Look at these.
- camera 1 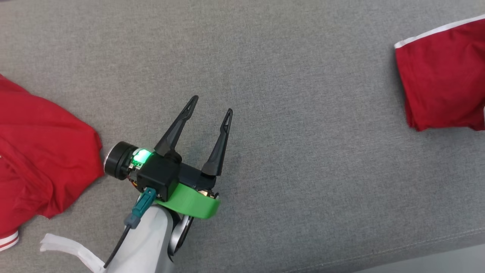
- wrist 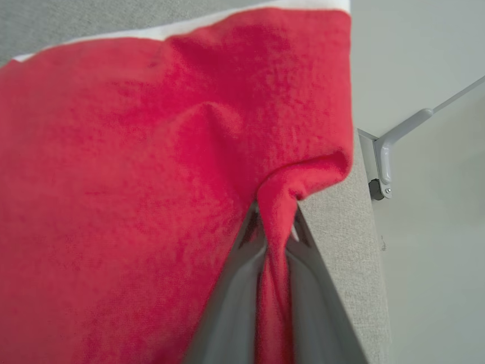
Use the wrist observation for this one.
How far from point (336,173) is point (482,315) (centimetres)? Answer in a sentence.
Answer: Taking depth into account, point (482,315) and point (336,173) are 129.4 cm apart.
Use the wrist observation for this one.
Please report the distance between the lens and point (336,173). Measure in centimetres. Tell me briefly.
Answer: The depth of point (336,173) is 9.6 cm.
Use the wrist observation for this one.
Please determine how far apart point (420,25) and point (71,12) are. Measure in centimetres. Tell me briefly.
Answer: The Euclidean distance from point (420,25) to point (71,12) measures 61.5 cm.
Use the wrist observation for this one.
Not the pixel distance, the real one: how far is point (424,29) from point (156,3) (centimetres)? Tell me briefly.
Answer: distance from point (424,29) to point (156,3) is roughly 56.3 cm
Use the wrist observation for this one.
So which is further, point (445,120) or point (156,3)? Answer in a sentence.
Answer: Measured from the camera, the farther of point (445,120) and point (156,3) is point (445,120).
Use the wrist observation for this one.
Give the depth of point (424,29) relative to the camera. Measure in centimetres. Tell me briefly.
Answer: The image puts point (424,29) at a depth of 52.8 cm.
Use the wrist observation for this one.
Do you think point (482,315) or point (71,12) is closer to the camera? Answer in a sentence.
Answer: Measured from the camera, the closer of point (482,315) and point (71,12) is point (71,12).
